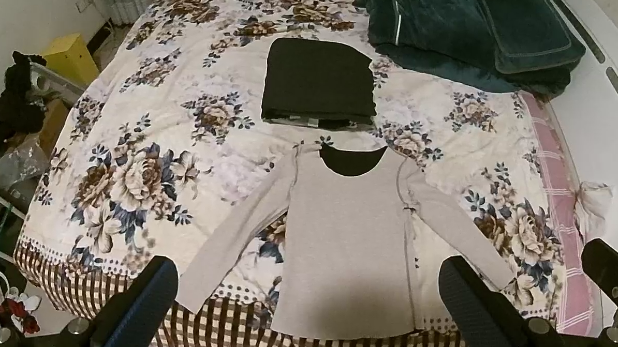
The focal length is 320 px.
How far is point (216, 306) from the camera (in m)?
0.652
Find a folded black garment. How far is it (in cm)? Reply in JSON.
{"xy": [319, 84], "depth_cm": 82.4}
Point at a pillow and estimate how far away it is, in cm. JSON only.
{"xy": [470, 21], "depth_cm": 92.8}
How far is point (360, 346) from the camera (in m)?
0.615
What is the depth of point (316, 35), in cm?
110.2
